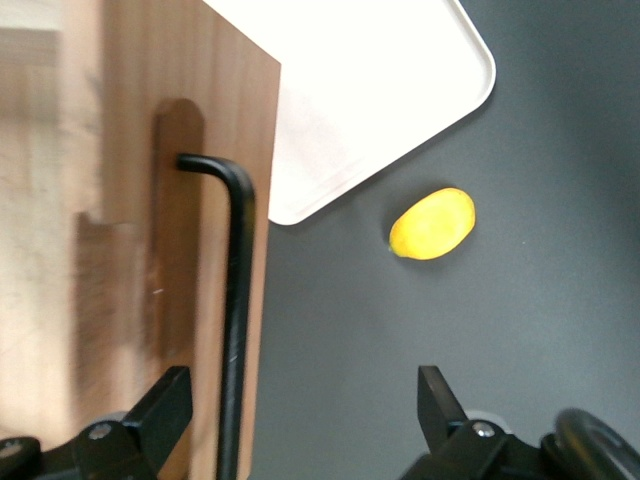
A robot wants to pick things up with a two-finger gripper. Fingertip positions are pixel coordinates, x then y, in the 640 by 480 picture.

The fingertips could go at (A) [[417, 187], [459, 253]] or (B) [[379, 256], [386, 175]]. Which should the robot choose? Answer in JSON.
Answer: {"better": "A", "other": "slips"}

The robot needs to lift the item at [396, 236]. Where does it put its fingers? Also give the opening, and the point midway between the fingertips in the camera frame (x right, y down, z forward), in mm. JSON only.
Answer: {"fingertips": [[410, 193], [452, 256]], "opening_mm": 73, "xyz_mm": [103, -15, 373]}

